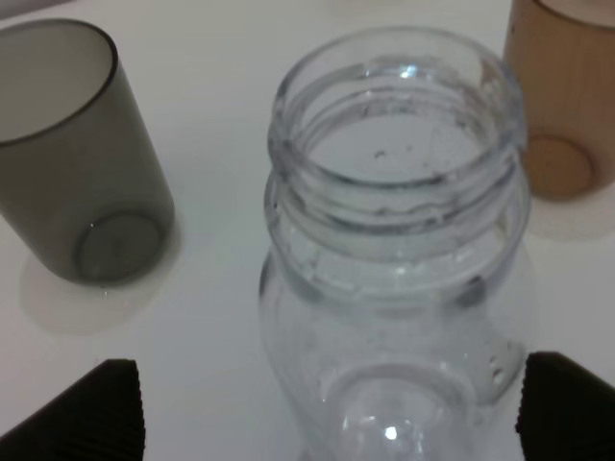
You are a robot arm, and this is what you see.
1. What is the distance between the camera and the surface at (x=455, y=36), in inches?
About 14.1 inches.
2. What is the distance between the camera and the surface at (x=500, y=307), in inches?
About 9.4 inches.
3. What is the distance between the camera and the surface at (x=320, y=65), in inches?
About 13.9 inches.
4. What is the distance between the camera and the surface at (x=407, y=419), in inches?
About 8.4 inches.
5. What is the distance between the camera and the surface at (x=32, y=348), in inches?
About 9.8 inches.
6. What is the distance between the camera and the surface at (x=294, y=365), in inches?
About 9.1 inches.
